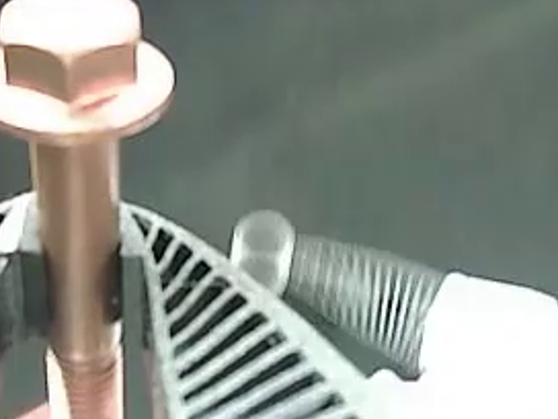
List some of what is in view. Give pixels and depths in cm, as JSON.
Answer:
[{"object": "copper bolt", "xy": [70, 81], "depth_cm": 10.2}]

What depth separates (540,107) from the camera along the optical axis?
58.0 cm

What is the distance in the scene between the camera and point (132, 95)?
106 mm

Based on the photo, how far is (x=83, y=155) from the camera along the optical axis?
0.352ft

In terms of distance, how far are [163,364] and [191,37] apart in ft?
1.36

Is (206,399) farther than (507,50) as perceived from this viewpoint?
No

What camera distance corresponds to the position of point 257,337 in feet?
0.34

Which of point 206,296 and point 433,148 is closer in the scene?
point 206,296

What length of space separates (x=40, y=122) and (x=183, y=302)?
0.091 feet

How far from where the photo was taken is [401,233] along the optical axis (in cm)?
50.1

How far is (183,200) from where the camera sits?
45.5 cm

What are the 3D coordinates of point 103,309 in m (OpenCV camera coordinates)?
(-0.024, 0.013, 0.126)

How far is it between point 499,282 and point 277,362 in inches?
16.76

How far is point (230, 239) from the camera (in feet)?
1.50

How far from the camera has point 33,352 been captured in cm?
39.5

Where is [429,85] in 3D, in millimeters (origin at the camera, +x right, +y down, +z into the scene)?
(87, -73, 555)

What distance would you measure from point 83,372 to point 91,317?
1.2 centimetres
